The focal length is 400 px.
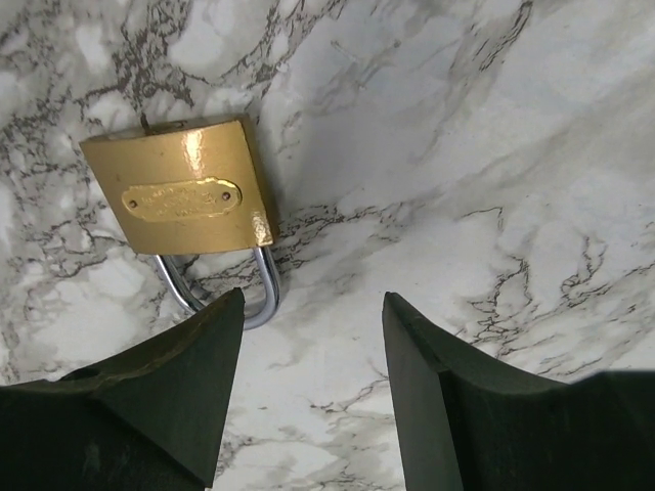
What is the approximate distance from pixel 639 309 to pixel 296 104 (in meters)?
0.162

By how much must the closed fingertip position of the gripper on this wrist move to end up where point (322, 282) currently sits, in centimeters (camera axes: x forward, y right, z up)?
(3.5, 0.3, 0.4)

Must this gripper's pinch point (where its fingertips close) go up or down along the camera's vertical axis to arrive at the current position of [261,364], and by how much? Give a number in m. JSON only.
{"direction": "down", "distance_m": 0.045}

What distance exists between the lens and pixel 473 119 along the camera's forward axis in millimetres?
134

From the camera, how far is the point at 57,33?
0.459 ft

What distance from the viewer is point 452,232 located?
0.524 feet

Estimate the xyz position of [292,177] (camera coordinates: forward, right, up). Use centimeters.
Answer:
(15.7, -1.5, 2.9)

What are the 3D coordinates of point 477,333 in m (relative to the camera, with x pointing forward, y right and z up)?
(0.187, 0.069, -0.039)

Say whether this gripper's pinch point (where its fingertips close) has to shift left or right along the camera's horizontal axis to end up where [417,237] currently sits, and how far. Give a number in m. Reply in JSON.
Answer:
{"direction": "right", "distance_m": 0.042}

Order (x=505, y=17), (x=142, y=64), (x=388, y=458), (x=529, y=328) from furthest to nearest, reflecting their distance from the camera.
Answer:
(x=388, y=458) > (x=529, y=328) > (x=142, y=64) > (x=505, y=17)

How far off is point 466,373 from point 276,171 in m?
0.109

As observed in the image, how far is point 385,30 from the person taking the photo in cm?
12.4

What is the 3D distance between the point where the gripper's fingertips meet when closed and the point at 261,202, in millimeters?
41

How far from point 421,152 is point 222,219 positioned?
0.078 metres

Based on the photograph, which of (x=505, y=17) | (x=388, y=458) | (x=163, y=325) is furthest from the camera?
(x=388, y=458)

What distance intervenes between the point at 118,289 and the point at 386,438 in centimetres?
17.8

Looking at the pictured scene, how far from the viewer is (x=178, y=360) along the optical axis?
8.6 cm

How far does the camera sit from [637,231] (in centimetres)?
14.7

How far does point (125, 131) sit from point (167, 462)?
0.400 feet

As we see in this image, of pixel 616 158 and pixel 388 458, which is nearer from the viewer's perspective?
pixel 616 158

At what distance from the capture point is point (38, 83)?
152mm

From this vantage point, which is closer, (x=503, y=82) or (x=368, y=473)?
(x=503, y=82)

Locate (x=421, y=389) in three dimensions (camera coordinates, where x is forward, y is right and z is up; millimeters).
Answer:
(88, 20, -30)

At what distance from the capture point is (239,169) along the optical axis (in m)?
0.142

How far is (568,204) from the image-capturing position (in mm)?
145

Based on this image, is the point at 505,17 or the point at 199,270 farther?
the point at 199,270

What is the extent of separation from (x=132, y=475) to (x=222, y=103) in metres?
0.120
